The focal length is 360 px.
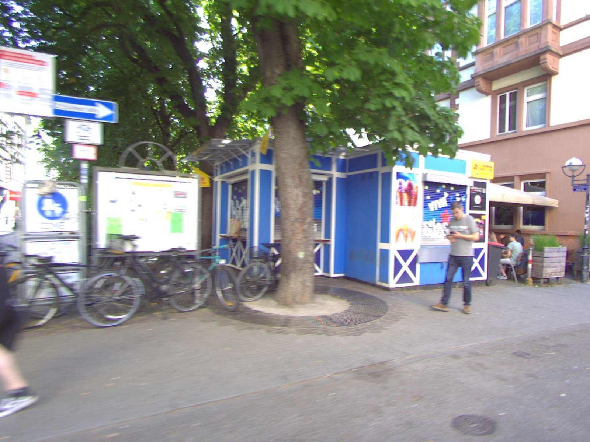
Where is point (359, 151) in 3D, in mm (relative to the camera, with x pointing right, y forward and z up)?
(1494, 8345, 1523)

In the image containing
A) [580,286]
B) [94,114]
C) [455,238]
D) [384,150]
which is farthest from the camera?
[580,286]

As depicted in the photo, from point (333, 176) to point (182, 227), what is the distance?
4311 mm

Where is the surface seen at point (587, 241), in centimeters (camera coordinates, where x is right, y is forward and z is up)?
(894, 1103, -61)

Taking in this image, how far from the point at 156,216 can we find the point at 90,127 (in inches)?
59.3

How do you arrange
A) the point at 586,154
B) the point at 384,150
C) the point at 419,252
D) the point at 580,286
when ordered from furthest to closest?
the point at 586,154
the point at 580,286
the point at 419,252
the point at 384,150

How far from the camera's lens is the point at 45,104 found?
15.9 ft

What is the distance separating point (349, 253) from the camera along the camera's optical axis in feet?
28.4

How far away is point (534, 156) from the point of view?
14.0 metres

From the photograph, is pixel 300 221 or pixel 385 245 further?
pixel 385 245

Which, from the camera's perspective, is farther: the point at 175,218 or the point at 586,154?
the point at 586,154

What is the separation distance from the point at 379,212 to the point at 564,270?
7.69 m

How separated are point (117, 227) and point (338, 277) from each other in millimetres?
5091

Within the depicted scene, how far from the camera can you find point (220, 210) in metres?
10.2

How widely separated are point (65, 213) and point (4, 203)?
2637 millimetres

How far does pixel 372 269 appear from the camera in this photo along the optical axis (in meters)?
7.89

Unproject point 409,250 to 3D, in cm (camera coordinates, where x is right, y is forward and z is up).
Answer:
(248, 781, -61)

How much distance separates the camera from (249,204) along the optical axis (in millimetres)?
7893

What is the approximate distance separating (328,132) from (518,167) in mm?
11617

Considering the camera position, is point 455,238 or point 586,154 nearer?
point 455,238

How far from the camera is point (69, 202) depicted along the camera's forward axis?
4989 mm

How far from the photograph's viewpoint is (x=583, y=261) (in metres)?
11.0

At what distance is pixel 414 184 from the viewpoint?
780 centimetres
